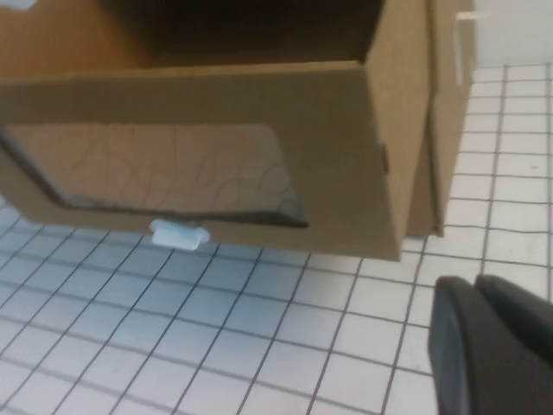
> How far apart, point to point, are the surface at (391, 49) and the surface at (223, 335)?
0.279m.
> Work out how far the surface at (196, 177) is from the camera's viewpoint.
0.294m.
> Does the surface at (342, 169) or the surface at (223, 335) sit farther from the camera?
The surface at (223, 335).
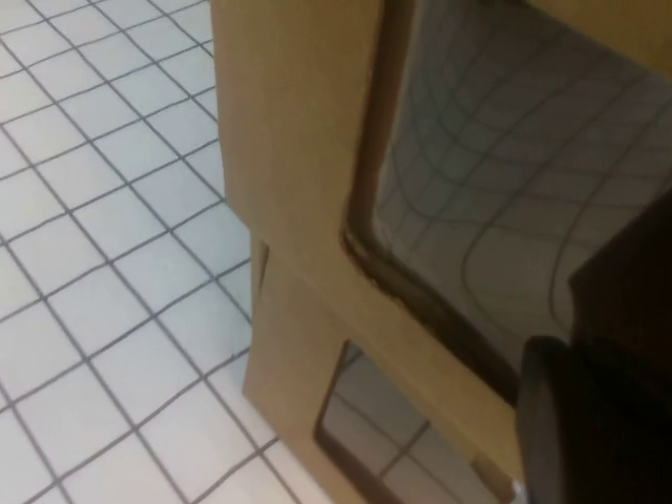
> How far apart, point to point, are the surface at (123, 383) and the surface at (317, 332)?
0.151m.
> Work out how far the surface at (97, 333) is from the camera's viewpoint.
0.357m.
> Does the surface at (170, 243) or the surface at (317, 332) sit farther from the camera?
The surface at (170, 243).
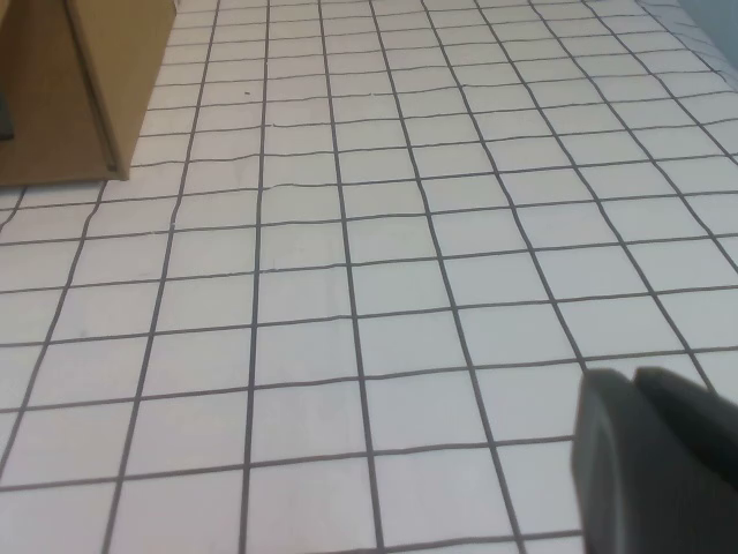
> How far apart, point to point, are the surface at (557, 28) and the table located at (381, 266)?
0.354m.
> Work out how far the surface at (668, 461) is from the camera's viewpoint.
0.080m.
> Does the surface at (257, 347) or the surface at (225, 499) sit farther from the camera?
The surface at (257, 347).
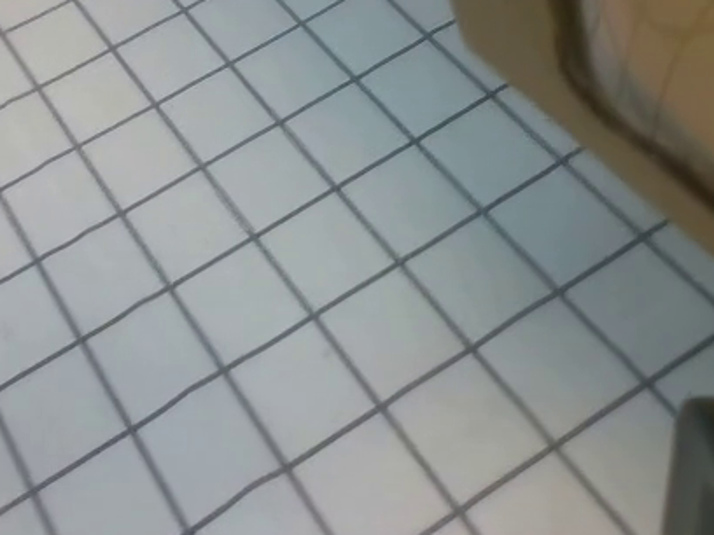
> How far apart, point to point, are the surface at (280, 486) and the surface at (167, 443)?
0.049m.
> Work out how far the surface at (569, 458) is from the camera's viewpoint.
0.366m.
